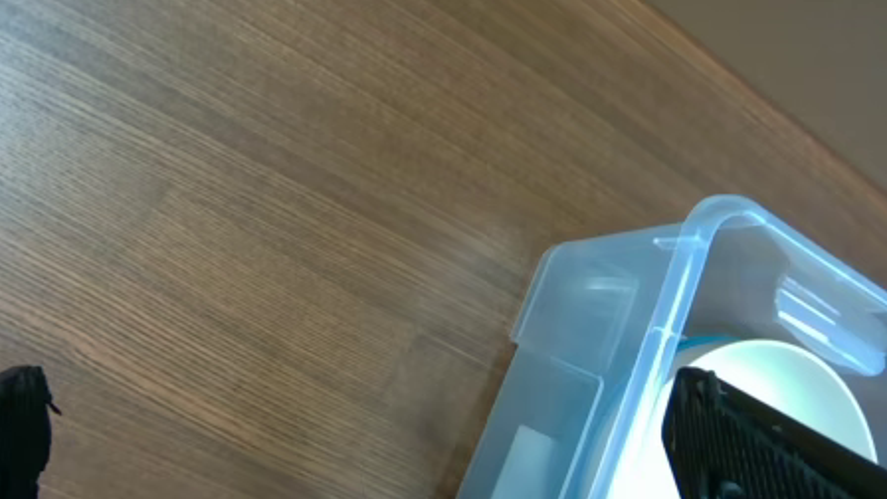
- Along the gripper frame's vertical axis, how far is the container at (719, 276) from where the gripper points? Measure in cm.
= down: 12.5
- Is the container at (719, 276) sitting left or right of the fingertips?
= right
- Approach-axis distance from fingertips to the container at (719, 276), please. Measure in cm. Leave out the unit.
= 20.8
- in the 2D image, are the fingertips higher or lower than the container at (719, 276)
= lower
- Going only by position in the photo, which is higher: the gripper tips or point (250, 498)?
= the gripper tips
